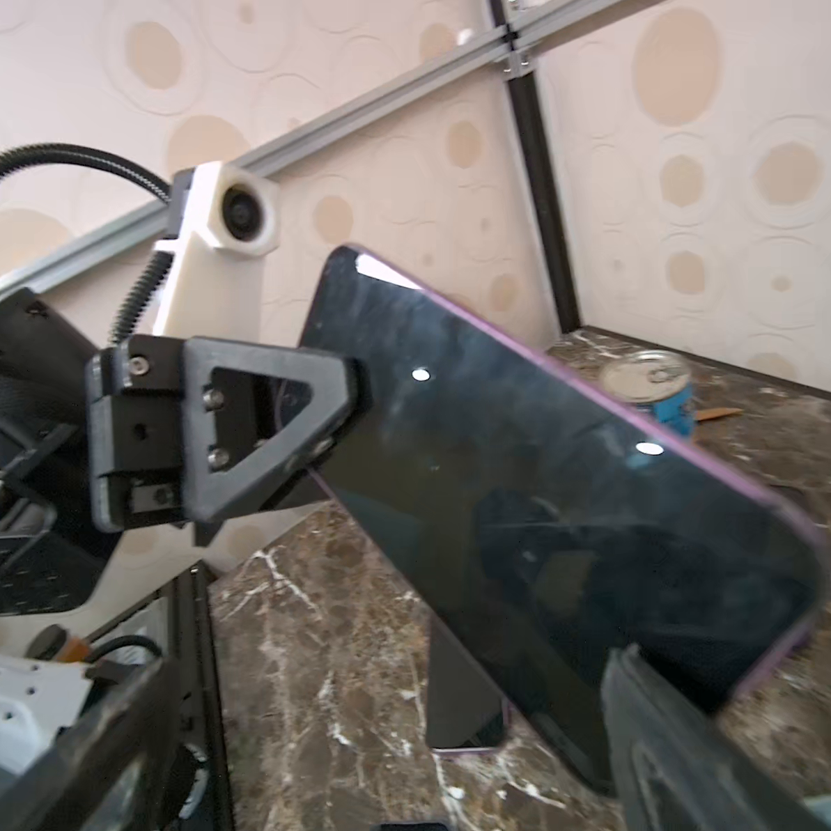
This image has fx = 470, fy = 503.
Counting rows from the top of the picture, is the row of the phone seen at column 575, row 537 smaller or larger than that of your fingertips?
smaller

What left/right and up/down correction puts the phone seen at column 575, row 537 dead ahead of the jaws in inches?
1.6 to the right; 0.8 up

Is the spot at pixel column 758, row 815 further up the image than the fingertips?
no

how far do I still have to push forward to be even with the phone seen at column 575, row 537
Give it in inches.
0.6

